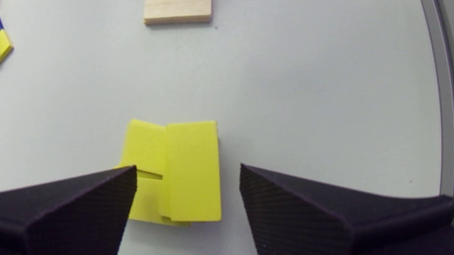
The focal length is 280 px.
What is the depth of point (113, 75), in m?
0.164
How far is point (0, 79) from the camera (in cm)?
17.9
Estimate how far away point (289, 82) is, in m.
0.147
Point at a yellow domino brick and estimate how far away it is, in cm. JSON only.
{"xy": [191, 176], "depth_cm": 12.0}
